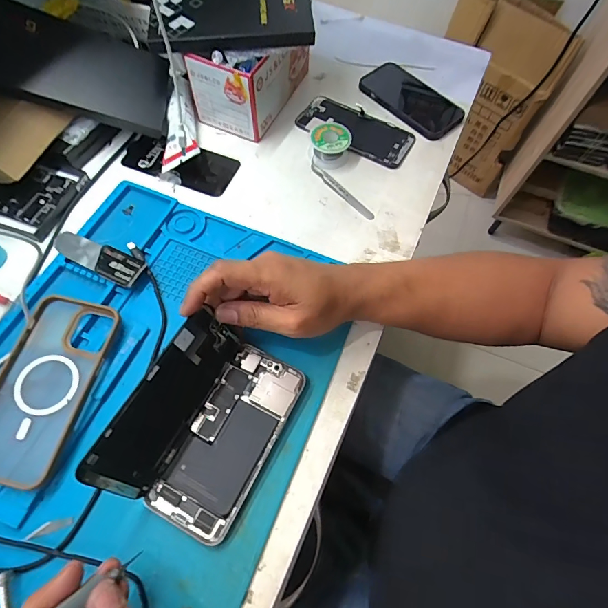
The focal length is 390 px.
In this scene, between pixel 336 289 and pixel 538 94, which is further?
pixel 538 94

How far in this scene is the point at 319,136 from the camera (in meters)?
0.49

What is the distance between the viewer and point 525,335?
414 mm

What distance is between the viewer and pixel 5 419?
33.8 centimetres

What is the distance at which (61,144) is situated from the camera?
1.527ft

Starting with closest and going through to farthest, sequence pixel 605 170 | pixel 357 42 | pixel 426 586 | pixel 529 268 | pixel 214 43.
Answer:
pixel 426 586
pixel 529 268
pixel 214 43
pixel 357 42
pixel 605 170

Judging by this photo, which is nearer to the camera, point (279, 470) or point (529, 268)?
point (279, 470)

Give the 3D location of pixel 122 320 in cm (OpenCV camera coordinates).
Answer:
(-18.3, 1.6, 38.9)

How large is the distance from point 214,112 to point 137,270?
0.816 ft

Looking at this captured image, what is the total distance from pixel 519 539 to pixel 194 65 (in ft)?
1.84

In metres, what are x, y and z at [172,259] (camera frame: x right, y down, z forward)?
(-0.147, -0.050, 0.432)

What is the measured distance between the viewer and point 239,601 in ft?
0.98

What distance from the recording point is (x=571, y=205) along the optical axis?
113.9cm

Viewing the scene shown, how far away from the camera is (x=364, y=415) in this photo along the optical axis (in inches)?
21.44

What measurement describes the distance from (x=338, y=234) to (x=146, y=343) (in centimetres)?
24.5

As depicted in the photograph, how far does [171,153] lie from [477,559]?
514 mm

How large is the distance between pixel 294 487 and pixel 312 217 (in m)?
0.30

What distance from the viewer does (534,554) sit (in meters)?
0.24

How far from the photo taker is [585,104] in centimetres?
88.8

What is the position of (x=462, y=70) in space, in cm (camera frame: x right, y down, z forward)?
(24.0, -35.3, 58.4)

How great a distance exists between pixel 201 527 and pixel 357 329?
22.6 centimetres

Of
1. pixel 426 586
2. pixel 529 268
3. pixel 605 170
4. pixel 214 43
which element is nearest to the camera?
pixel 426 586

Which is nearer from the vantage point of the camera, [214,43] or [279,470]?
[279,470]
